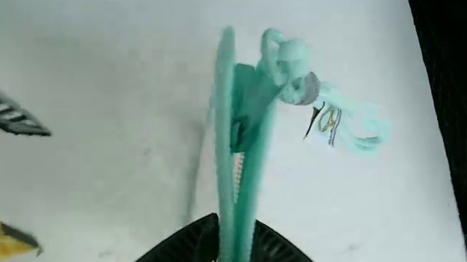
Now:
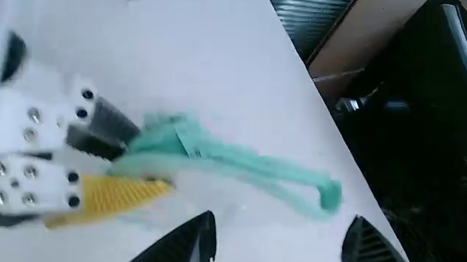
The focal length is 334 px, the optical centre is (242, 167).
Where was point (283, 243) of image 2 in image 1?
[282, 160]
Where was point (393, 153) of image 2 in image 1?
[462, 35]
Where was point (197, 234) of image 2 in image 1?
on the gripper
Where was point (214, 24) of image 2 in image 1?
out of view
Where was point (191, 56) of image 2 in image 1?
out of view
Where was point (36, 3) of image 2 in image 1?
out of view
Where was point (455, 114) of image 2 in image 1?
out of view
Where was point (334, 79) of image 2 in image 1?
out of view
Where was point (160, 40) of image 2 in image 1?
out of view
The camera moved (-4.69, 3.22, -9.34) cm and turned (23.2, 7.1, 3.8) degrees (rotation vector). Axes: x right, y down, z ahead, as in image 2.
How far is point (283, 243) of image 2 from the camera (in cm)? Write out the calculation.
Same point in image 1: (282, 160)
Lens distortion: small
Without the rotation = (282, 160) rotated by (-23.2, -7.1, -3.8) degrees = (245, 300)
Shift in y = 300 − 243 = 57 px
Pixels from centre = 300 − 167 = 133 px
Depth = (focal length × move down − pixels from centre × move ahead) / shift = (334 × 3.22 − 133 × (-9.34)) / 57 = (1075.48 − (-1242.22)) / 57 = 2317.7 / 57 = 40.7 cm
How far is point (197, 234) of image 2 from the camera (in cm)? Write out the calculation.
Same point in image 1: it moves with the camera, so can't triangulate
Depth ≈ 12.0 cm
